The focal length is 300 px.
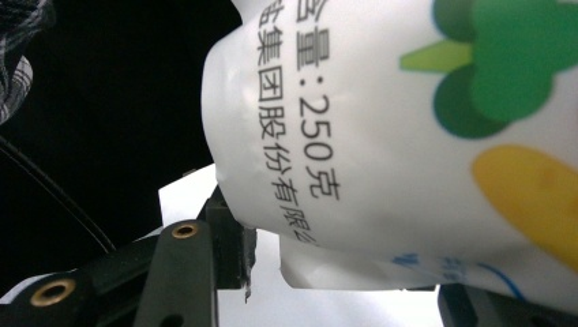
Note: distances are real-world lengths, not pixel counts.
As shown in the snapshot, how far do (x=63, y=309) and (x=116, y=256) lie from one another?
1.8cm

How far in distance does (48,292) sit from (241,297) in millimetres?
164

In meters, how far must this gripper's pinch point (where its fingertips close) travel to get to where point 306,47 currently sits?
0.07

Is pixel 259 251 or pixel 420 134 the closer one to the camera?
pixel 420 134

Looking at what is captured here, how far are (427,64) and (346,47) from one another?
0.01 metres

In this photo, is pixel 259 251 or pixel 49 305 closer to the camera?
pixel 49 305

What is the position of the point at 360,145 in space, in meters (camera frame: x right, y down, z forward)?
(0.012, -0.003, 0.051)

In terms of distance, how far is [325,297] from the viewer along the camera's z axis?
190mm

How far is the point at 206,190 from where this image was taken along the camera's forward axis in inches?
13.49

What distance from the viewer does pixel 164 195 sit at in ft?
1.19

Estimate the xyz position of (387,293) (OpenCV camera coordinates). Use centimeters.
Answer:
(6.1, 8.0, 18.0)

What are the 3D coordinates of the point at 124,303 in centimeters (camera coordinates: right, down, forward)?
(-3.7, 3.2, 6.7)

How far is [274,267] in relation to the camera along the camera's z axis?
22.1 cm

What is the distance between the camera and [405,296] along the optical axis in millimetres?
176

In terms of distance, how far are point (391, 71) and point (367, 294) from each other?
171mm

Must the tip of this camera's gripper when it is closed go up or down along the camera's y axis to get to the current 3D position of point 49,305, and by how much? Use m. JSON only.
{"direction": "down", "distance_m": 0.020}

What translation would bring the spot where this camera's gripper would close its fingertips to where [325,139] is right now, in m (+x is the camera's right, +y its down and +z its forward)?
(-0.002, -0.011, -0.059)

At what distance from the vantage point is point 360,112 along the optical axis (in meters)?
0.05

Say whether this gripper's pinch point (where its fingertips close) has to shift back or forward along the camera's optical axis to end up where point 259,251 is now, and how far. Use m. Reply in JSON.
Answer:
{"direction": "forward", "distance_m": 0.126}

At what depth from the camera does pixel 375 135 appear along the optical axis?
0.161ft

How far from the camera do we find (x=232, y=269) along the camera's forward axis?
86 millimetres

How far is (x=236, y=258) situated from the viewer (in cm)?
8.5

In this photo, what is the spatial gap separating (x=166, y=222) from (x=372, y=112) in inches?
12.16

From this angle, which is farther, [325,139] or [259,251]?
[259,251]

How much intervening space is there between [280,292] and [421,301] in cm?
9.0
